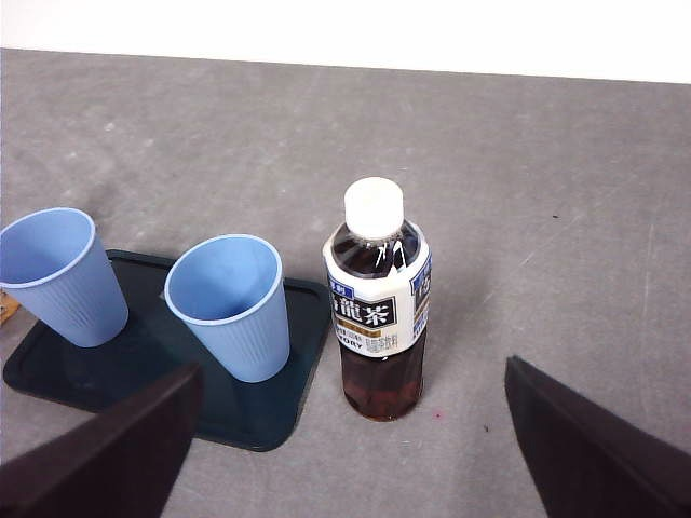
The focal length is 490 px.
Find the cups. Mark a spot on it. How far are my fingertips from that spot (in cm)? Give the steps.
Where the fingertips would meet: pixel (357, 374), depth ≈ 12.3 cm
Cups: pixel (54, 275), depth ≈ 35.6 cm
Ahead = object depth − fingertip depth = 35.6 − 12.3 = 23.3 cm
Right of the fingertips ≈ -21.9 cm
Down from the fingertips ≈ -1.6 cm
Straight-line distance = √(ahead² + right² + down²) = √(23.3² + (-21.9)² + (-1.6)²) = 32.0 cm
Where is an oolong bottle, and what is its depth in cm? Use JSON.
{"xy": [377, 313], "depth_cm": 27.3}
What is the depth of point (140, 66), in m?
0.77
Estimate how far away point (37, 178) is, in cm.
59.8
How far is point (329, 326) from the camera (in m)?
0.44
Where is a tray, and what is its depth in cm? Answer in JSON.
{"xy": [308, 325], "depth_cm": 43.6}
